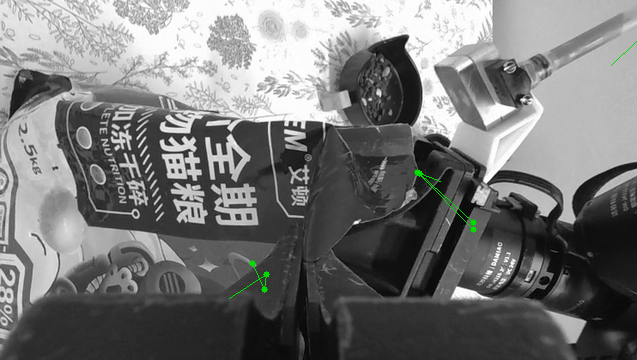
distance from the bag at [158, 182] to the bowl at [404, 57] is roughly 43 cm
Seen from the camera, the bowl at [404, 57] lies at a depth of 53 cm.
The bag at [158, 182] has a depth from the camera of 18 cm.
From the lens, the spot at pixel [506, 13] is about 75 cm away.
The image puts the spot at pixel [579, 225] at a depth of 20 cm.
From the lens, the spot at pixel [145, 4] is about 37 cm away.
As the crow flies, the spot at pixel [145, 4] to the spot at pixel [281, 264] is 38 cm.
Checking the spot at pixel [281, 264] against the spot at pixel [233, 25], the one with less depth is the spot at pixel [281, 264].
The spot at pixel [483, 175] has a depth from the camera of 19 cm.
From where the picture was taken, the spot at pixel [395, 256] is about 21 cm away.
